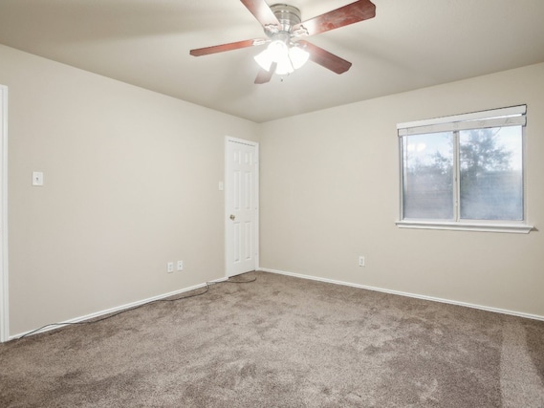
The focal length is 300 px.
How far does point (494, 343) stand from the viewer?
8.01 ft

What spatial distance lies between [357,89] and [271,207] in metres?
2.18

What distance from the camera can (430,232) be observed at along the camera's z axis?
3.47m

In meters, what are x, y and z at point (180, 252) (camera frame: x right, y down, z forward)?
(-1.16, 0.61, 3.81)

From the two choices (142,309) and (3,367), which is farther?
(142,309)

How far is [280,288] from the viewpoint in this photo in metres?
3.98

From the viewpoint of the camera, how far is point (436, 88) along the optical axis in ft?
11.2

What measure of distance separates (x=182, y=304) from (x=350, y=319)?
1.80m

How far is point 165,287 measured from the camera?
12.0ft

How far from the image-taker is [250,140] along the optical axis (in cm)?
481

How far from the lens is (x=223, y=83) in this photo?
3.28 metres

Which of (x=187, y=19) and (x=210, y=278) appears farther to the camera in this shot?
(x=210, y=278)

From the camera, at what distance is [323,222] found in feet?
14.1

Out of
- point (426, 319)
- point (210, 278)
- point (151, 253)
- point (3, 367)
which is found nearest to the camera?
point (3, 367)

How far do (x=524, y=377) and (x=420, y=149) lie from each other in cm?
244

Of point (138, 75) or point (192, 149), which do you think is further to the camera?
point (192, 149)

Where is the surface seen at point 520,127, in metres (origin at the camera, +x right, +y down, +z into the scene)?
(2.47, -0.76, 3.03)

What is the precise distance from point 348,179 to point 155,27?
2802mm

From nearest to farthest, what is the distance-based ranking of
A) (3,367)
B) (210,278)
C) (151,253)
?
(3,367), (151,253), (210,278)

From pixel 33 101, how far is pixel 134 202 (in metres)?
1.25

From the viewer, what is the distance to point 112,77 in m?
3.13

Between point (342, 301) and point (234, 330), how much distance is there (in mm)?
1367

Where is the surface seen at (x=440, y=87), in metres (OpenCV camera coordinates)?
(1.87, -1.29, 3.38)
